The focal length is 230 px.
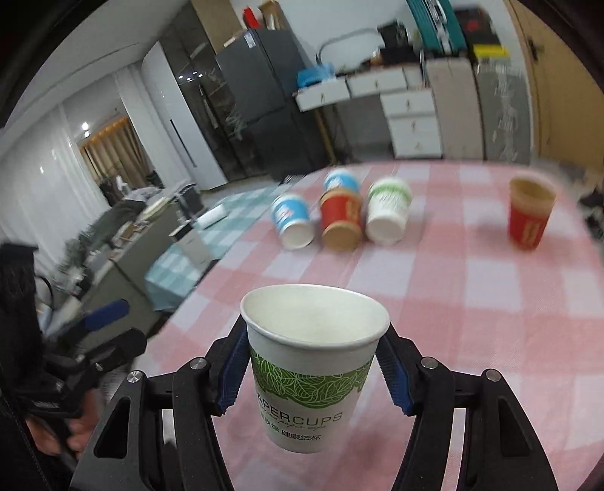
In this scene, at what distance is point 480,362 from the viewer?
6.37 inches

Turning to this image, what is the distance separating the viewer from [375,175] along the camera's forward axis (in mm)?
516

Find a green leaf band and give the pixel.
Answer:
[310, 374]

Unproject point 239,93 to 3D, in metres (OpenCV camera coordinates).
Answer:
(-0.645, -1.491, 1.588)

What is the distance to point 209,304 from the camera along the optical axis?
1.215ft

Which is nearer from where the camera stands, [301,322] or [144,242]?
[301,322]

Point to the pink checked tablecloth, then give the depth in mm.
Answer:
(472, 302), 210 mm

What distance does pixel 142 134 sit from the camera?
2.060 m

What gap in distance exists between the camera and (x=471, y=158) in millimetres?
1187

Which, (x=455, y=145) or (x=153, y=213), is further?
(x=455, y=145)

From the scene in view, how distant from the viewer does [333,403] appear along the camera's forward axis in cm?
8.5

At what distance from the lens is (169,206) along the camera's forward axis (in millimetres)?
996

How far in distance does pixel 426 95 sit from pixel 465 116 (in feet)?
0.923

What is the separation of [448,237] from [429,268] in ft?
0.226

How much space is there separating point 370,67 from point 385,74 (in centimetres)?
24.2

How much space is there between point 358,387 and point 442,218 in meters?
0.329

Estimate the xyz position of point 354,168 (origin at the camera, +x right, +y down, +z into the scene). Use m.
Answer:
(0.117, -0.254, 0.593)

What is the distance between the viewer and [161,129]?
7.441ft

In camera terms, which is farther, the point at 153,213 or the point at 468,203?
the point at 153,213
